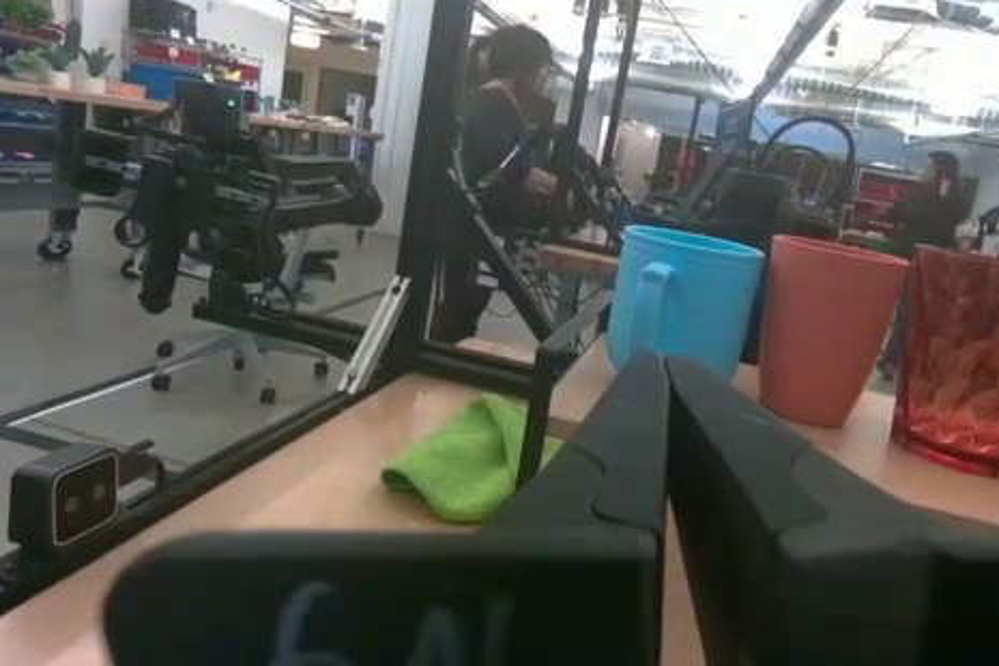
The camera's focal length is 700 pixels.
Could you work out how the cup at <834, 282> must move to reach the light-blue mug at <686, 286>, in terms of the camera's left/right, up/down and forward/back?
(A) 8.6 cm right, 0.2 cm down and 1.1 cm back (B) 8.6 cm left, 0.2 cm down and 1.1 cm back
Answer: B
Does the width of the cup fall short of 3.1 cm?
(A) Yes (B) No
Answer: B
